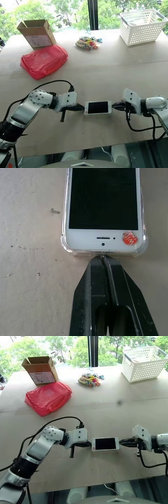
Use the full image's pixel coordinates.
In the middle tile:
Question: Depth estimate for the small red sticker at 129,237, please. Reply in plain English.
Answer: It's roughly 9.9 cm from the lens.

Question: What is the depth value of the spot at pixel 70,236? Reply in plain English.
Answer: Its depth is about 10.3 cm.

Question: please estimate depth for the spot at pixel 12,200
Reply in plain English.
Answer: 11.8 cm.

